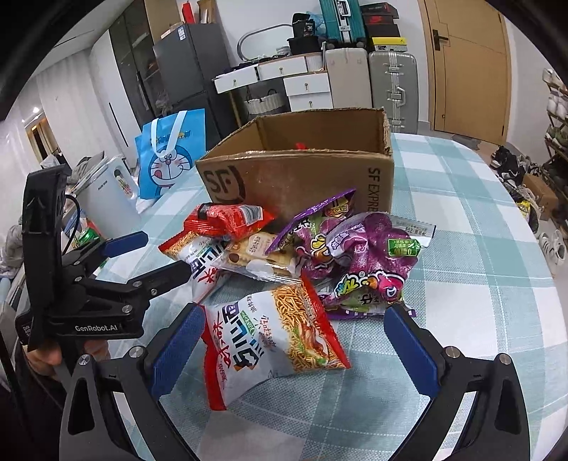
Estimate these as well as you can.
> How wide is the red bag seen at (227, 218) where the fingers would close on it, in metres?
0.034 metres
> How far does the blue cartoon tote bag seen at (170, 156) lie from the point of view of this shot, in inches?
22.7 inches
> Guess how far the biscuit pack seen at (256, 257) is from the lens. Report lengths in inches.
7.5 inches
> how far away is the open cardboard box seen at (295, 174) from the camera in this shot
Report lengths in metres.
0.197 metres
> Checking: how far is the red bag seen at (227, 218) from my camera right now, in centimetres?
18.8 centimetres
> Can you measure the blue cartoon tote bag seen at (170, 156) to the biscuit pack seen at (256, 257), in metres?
0.607 metres
